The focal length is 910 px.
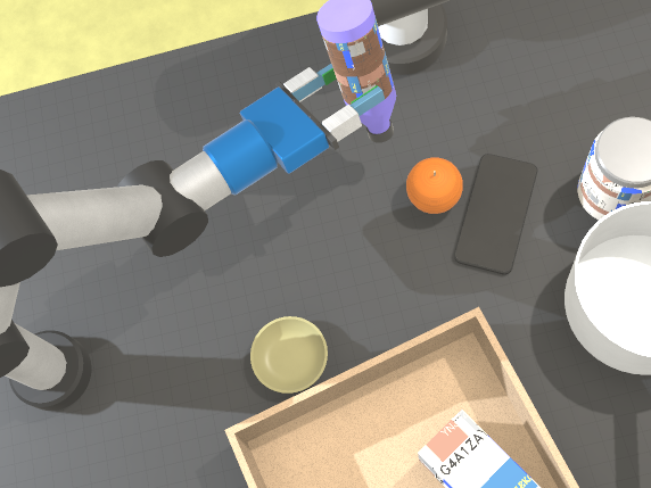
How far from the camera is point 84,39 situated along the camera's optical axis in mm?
2081

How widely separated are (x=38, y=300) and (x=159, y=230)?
0.291 metres

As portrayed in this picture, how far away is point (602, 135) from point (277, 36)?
0.452 meters

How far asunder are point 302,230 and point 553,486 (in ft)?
1.341

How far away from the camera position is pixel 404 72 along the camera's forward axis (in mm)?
1149

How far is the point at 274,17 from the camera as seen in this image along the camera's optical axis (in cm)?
204.3

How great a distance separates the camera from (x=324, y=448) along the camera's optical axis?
3.319 feet

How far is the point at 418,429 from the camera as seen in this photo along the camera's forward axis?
3.305 ft

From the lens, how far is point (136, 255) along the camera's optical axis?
1118mm

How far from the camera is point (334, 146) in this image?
937 millimetres

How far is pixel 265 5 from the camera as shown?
6.749 feet

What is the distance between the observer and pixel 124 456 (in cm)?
103.6

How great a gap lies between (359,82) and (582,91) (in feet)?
1.079

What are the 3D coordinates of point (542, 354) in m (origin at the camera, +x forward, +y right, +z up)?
(1.023, 0.243, -0.124)

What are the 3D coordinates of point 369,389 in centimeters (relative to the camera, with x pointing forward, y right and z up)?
(102.8, 5.0, -16.5)

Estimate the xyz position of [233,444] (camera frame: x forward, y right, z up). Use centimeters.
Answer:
(95.2, -9.6, -21.0)

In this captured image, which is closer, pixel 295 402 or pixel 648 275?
pixel 295 402

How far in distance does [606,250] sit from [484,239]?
0.454 feet

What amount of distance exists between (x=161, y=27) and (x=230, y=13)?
0.532 feet
